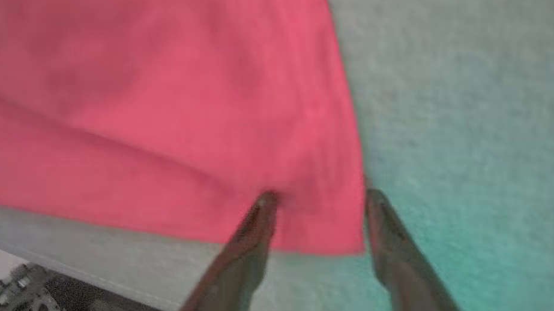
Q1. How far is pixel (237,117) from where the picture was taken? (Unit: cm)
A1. 11.7 centimeters

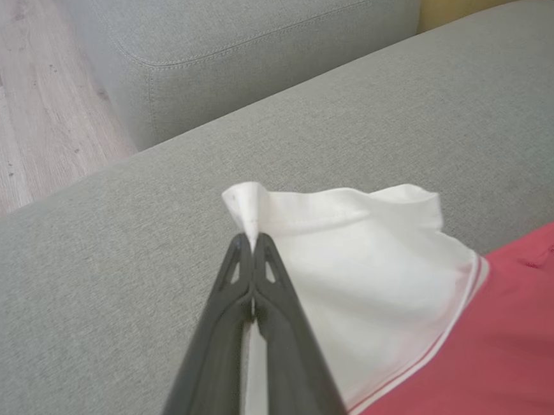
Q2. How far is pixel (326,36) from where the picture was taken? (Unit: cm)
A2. 50.5 centimeters

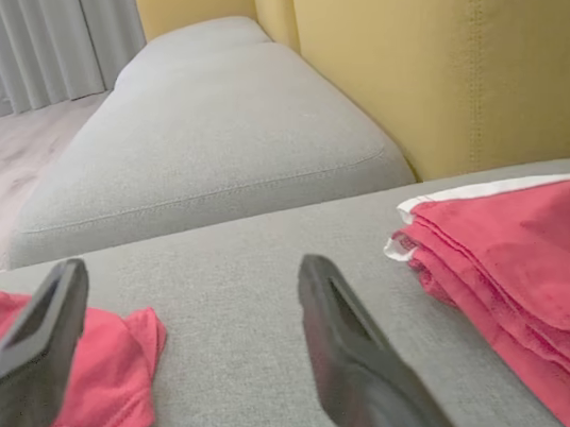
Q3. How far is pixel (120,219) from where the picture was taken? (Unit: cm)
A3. 65.2 centimeters

